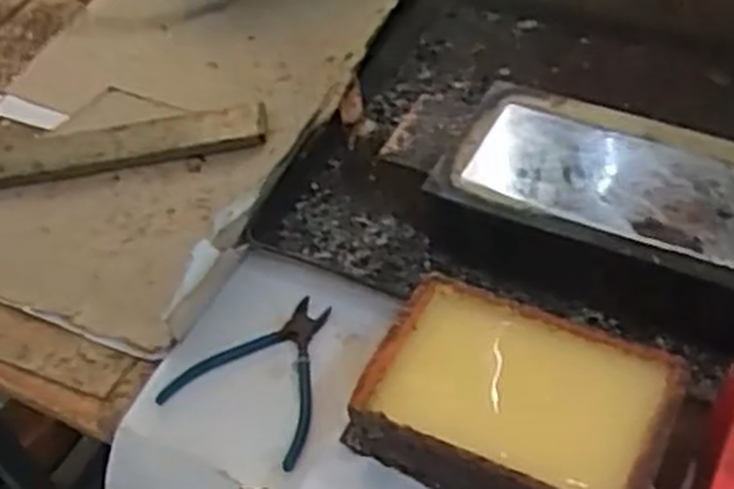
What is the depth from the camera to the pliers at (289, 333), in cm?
74.6
